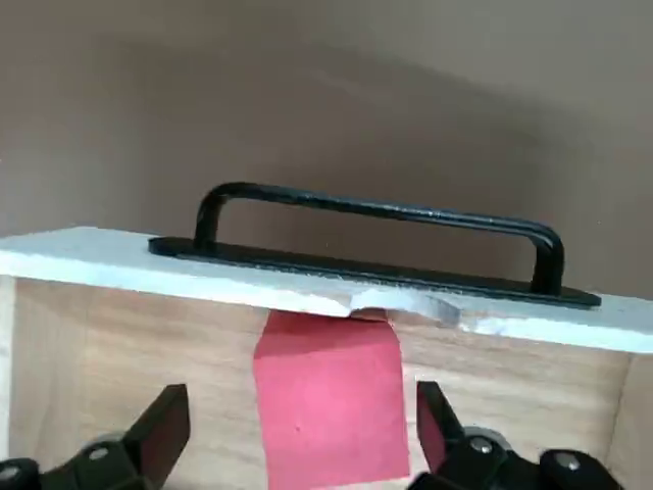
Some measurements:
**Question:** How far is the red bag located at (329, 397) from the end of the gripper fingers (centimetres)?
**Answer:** I estimate 1.1 cm.

